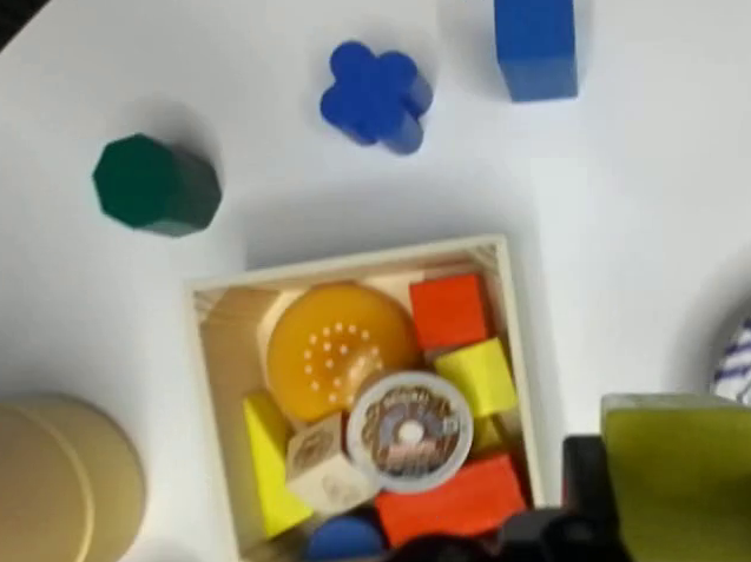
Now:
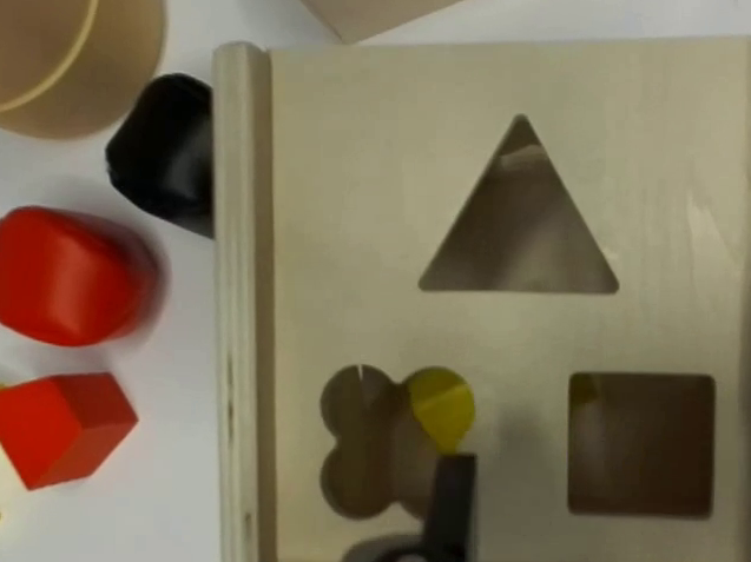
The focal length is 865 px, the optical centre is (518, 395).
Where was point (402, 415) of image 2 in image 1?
out of view
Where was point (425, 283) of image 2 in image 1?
out of view
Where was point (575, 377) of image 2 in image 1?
out of view
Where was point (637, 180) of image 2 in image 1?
out of view
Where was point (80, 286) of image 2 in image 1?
out of view
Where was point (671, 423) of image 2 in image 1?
out of view
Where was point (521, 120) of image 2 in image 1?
out of view
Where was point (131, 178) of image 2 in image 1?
out of view
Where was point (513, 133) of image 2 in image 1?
out of view
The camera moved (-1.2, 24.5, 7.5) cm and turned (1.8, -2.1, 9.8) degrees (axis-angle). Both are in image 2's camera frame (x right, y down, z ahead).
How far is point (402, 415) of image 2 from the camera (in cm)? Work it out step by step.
In image 1: out of view, so can't triangulate
Depth ≈ 21.6 cm
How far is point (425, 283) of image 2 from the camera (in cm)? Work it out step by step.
In image 1: out of view, so can't triangulate
Depth ≈ 21.2 cm
